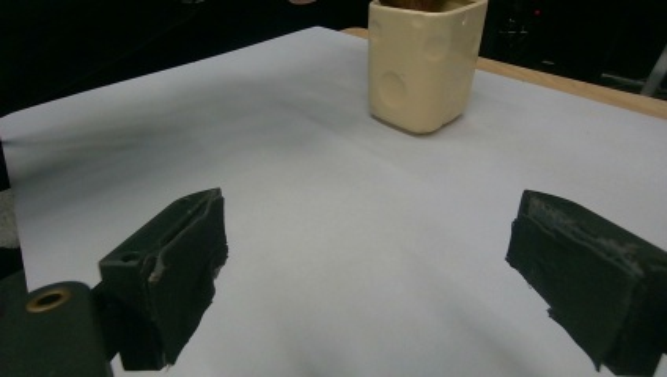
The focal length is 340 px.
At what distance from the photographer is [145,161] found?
1.063 feet

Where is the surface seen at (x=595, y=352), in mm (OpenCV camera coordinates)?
(51, 32, 66)

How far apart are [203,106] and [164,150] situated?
9.5 cm

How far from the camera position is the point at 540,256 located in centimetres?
7.9

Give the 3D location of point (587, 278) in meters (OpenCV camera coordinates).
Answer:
(0.050, 0.018, 0.067)

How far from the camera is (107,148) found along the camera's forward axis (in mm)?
347

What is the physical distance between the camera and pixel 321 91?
42.0cm

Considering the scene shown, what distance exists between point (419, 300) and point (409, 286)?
0.01 meters

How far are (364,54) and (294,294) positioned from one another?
0.42m

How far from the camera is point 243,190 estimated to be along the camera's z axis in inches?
11.01

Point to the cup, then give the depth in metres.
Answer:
(425, 63), 0.278 metres

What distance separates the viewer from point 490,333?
0.18 meters

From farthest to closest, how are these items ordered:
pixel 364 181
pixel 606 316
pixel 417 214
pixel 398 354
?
pixel 364 181 → pixel 417 214 → pixel 398 354 → pixel 606 316

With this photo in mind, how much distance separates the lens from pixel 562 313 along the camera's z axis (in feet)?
0.24

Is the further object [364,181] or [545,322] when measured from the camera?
[364,181]

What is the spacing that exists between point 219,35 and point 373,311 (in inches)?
23.75

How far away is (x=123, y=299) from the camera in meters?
0.06

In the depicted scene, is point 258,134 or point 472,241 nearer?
point 472,241
